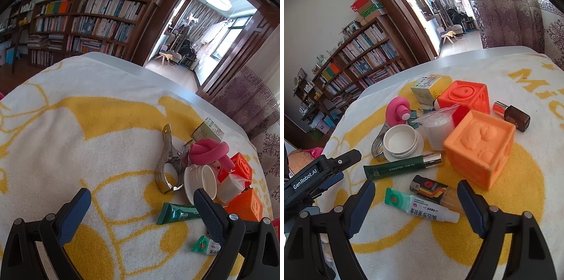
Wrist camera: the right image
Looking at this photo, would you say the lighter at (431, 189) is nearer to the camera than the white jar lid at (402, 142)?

yes

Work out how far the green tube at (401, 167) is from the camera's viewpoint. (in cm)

17.1 centimeters

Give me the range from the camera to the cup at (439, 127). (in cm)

15.0 centimeters

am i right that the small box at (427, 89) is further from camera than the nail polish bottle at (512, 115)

yes

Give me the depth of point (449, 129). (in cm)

15.4 centimeters

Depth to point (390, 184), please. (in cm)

18.0 centimeters

